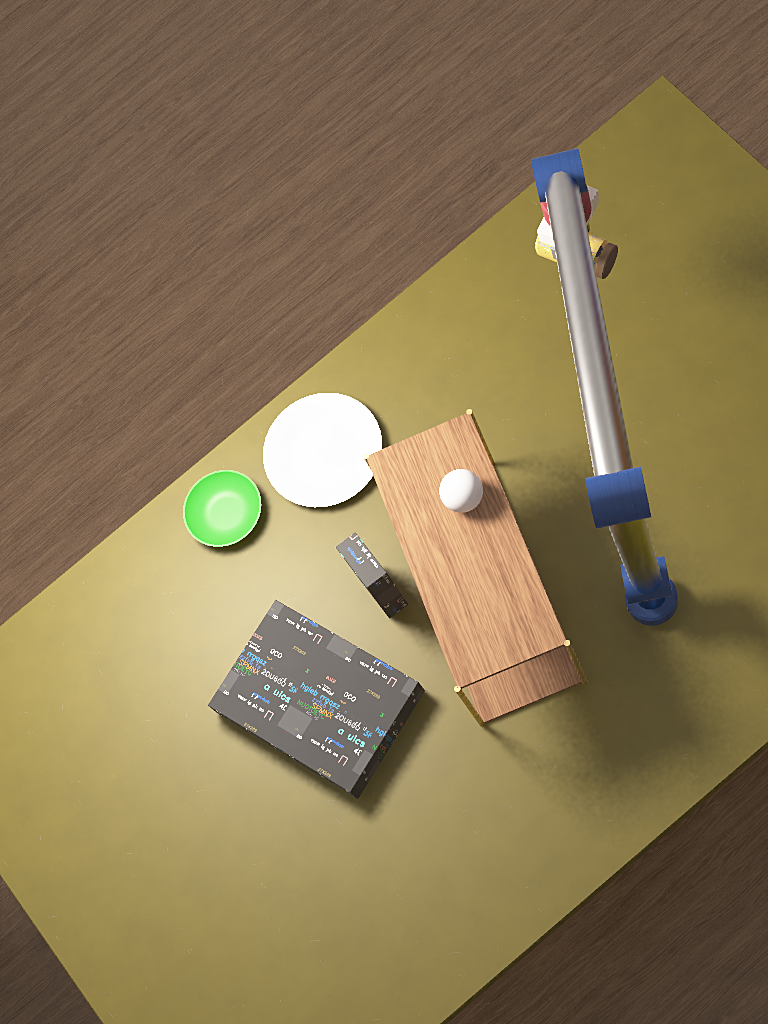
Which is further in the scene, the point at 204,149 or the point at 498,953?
the point at 204,149

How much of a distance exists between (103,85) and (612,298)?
1.933 metres

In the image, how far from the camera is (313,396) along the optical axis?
327.6 cm

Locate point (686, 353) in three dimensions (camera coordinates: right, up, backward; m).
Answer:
(0.508, 0.266, -3.182)

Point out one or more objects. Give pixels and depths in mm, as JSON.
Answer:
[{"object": "plate", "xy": [321, 449], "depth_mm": 3261}]

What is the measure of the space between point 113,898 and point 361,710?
51.0 cm

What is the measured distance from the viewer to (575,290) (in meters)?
2.527

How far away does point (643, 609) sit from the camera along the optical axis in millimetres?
3013

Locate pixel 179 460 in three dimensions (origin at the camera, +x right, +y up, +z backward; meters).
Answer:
(-0.464, 0.117, -4.297)

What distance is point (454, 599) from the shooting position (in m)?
2.877

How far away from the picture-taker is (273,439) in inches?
128.74

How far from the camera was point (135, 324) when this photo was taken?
14.569 ft

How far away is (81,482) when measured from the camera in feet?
14.209

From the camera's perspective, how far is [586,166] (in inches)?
131.52

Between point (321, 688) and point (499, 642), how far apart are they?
0.363 m

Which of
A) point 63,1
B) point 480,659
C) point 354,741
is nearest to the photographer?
point 480,659

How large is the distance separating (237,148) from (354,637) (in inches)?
70.80

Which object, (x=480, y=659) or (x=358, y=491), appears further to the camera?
(x=358, y=491)
